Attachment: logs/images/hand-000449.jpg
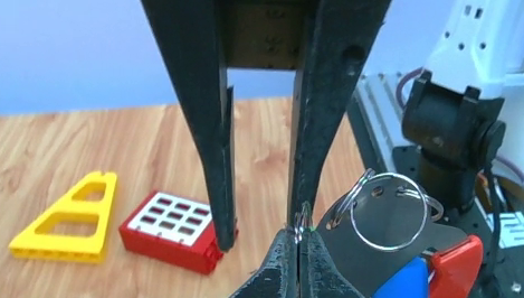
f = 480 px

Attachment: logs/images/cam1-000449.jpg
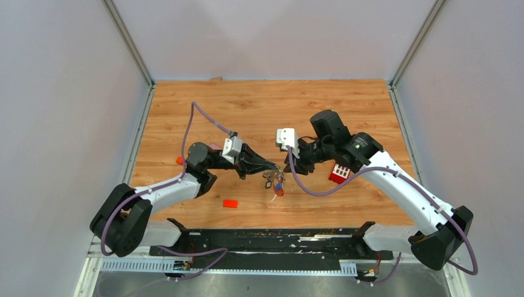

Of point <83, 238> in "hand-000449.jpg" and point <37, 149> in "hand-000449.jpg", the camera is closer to point <83, 238> in "hand-000449.jpg".
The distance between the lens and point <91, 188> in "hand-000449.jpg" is 56.9cm.
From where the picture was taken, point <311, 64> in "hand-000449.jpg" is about 15.1cm away.
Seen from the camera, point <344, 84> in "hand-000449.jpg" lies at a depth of 15.5cm.
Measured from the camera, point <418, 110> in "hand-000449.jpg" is 44.5cm away.
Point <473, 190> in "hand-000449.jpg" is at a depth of 49.0cm.
